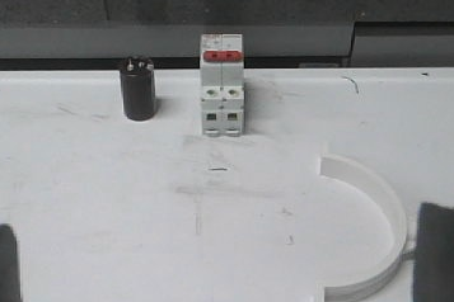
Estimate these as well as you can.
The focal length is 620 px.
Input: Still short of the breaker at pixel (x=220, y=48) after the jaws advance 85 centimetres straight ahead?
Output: no
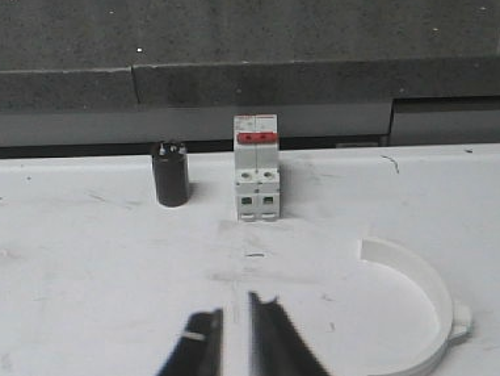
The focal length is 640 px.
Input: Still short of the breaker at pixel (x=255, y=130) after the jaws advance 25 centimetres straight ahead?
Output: yes
